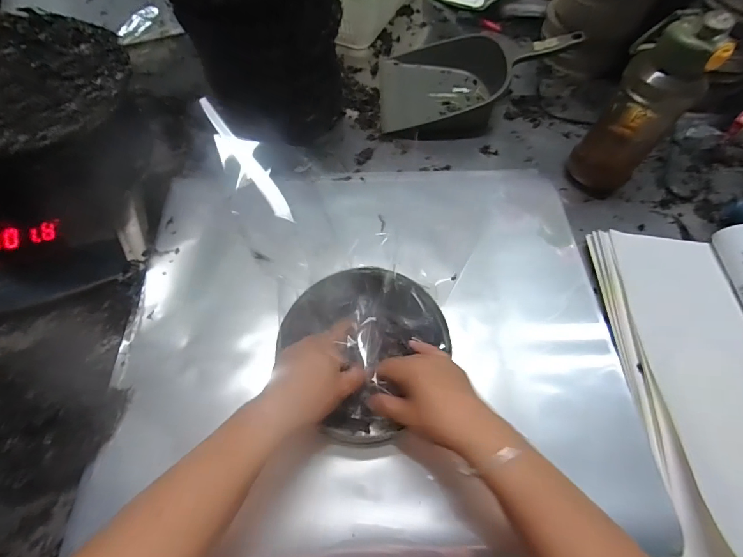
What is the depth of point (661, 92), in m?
0.488
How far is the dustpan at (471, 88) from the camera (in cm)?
69.7
